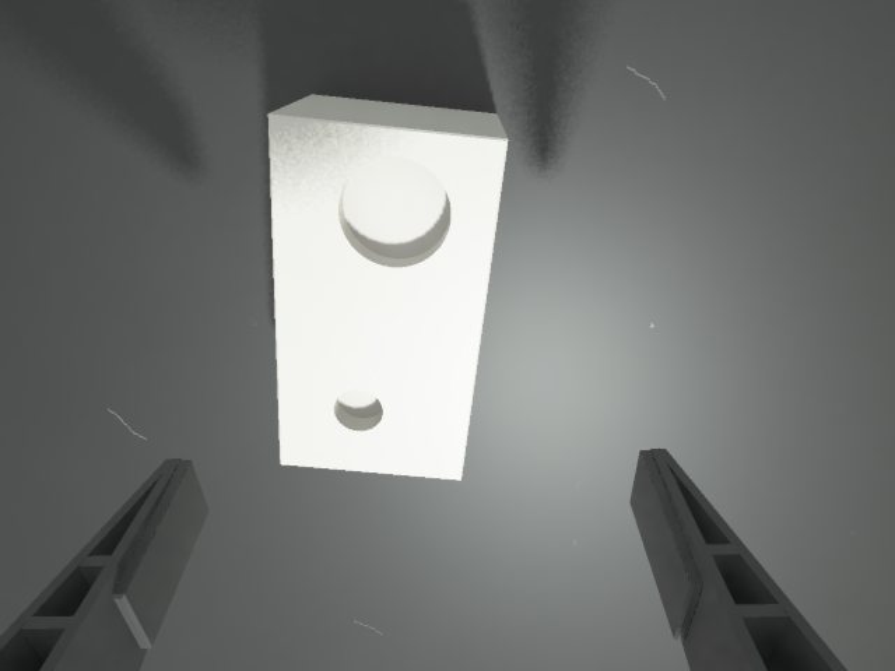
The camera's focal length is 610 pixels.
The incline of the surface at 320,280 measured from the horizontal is 0 degrees.
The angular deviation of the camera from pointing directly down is 27 degrees.
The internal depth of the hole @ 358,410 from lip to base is 0.3 in.
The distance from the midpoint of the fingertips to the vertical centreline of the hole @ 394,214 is 1.9 in.
